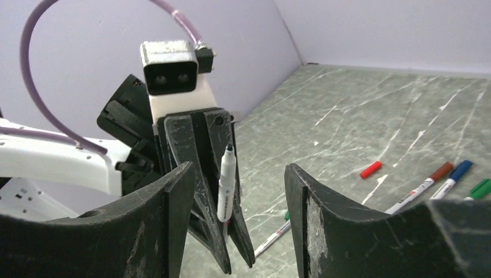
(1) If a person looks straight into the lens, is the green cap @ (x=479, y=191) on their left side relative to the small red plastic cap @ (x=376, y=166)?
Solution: yes
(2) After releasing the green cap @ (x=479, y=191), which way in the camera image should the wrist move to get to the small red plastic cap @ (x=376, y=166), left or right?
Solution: left
